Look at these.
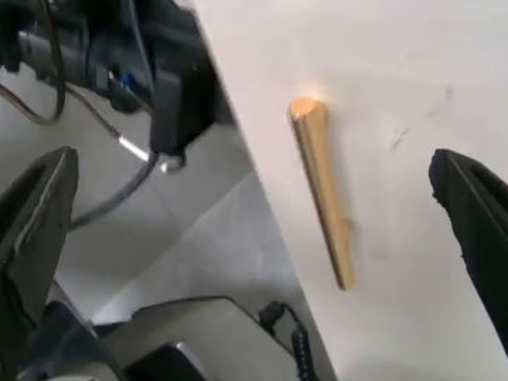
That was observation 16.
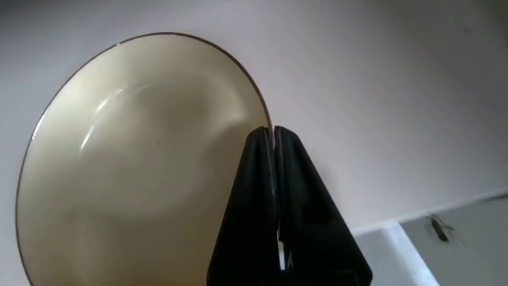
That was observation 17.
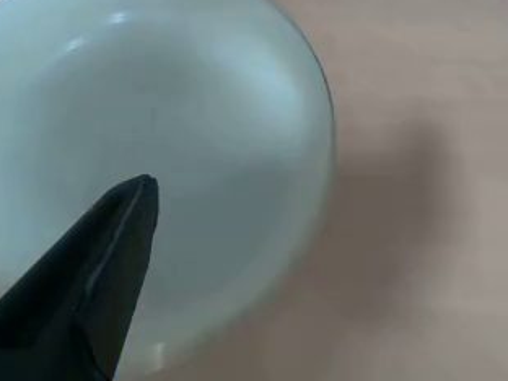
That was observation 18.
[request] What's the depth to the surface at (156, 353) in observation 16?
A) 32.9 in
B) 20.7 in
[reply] A
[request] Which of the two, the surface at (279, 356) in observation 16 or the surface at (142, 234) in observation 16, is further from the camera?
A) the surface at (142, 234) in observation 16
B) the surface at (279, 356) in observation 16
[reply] A
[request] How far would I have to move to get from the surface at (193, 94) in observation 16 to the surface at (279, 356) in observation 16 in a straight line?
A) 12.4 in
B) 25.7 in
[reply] B
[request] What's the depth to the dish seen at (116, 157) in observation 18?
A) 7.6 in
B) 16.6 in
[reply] A
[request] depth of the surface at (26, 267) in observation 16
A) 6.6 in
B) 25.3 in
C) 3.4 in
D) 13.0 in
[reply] C
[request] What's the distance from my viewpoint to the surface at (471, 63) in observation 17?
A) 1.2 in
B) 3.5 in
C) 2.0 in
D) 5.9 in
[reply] D
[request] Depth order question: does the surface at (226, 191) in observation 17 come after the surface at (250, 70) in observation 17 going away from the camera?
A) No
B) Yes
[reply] A
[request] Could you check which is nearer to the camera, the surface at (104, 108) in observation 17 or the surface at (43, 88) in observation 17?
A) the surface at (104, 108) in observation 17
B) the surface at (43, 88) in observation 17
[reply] A
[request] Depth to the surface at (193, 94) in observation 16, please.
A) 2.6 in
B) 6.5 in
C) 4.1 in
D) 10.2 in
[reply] D
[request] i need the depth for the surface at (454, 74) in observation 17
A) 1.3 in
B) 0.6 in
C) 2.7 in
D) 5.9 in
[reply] D
